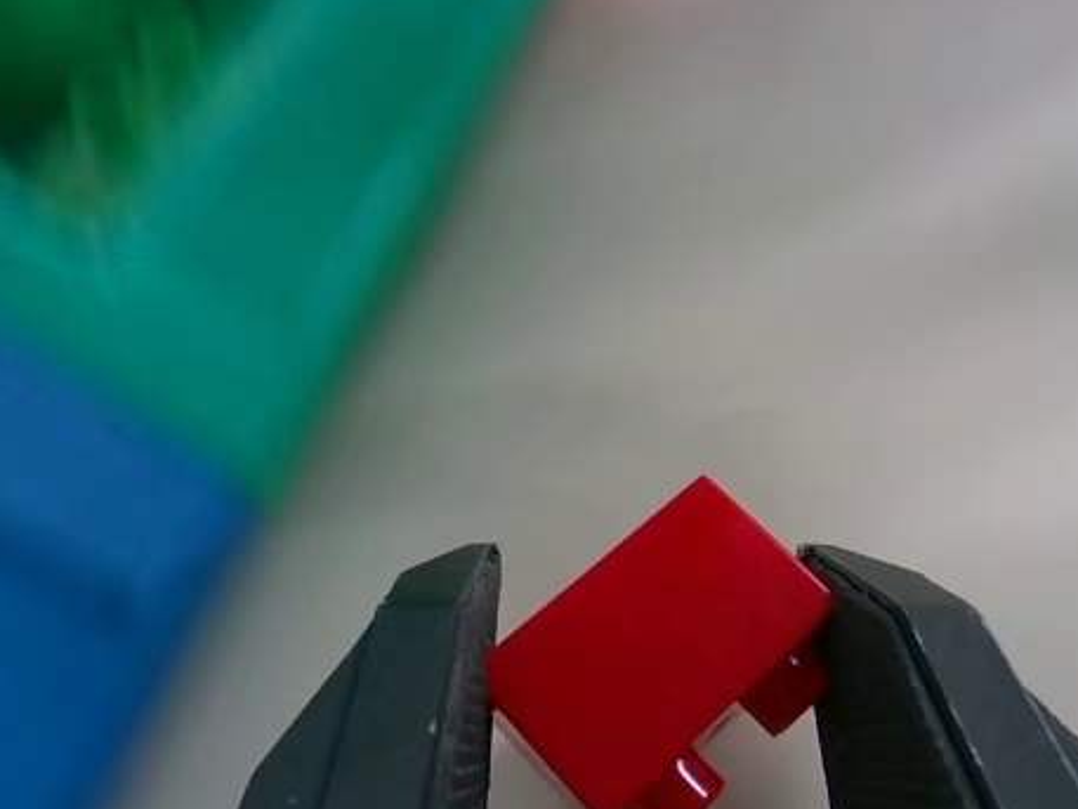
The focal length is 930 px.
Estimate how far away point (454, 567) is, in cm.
9.7
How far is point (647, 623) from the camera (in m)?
0.094
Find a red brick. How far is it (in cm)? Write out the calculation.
Location: (656, 647)
Endpoints: (553, 776), (783, 545)
Apparent span = √((783 − 553)² + (776 − 545)²) = 326 px
True span ≈ 3.3 cm
Depth = focal length × true span / apparent span = 930 × 3.3 / 326 = 9.4 cm
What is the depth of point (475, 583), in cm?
9.3
